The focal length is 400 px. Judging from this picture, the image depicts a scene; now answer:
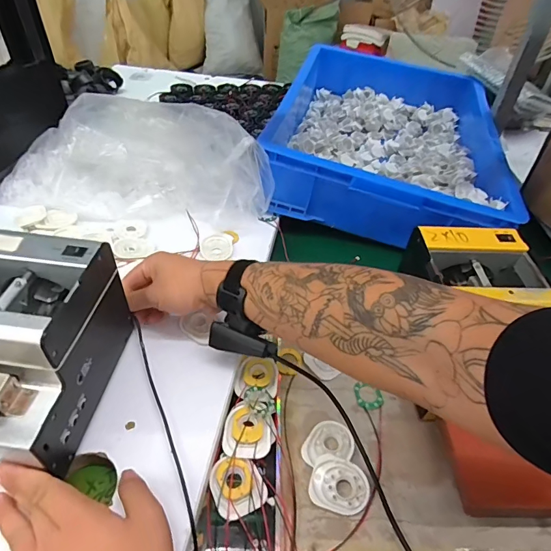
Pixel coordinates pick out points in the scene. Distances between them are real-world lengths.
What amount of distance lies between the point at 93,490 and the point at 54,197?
0.440 metres

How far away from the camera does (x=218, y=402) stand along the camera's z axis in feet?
1.453

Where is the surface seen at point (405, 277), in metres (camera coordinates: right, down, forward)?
(0.099, 0.001, 0.308)

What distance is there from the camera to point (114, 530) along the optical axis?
305mm

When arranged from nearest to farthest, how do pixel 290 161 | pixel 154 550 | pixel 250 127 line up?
pixel 154 550
pixel 290 161
pixel 250 127

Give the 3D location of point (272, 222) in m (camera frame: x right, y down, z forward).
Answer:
(-0.005, -0.088, 0.672)

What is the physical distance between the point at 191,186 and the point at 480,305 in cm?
50.4

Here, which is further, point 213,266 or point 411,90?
point 411,90

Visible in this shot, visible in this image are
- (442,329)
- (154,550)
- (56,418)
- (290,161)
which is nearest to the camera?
(442,329)

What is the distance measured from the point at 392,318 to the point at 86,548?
0.921 ft

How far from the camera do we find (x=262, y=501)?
15.25 inches

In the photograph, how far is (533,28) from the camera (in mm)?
737

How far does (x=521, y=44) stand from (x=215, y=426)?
862 mm

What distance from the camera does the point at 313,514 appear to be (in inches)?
15.29

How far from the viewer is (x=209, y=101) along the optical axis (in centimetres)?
90.2

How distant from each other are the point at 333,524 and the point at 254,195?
1.442 ft

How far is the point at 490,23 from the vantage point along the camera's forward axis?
132.2 centimetres

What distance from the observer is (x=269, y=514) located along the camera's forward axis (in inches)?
15.14

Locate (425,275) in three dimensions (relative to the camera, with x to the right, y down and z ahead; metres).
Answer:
(0.168, 0.000, 0.452)

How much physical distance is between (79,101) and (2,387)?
17.17 inches

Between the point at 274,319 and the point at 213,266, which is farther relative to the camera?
the point at 213,266

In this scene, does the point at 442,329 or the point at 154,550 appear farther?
the point at 154,550

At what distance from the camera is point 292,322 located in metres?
0.361
